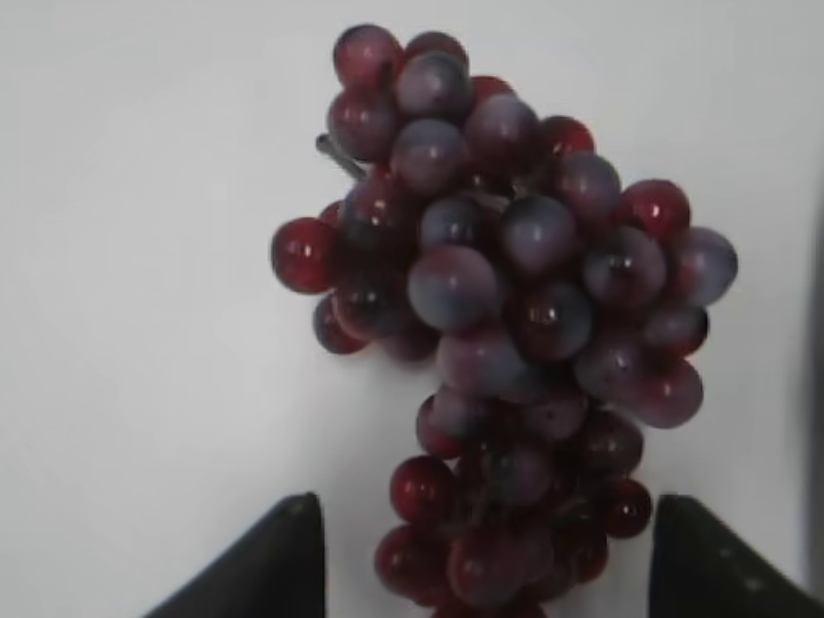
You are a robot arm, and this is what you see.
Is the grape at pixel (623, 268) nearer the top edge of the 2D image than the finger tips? yes
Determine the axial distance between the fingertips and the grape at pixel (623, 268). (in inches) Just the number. 3.3
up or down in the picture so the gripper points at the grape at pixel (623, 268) up
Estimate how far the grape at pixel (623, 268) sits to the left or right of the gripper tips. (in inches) 1.3 right
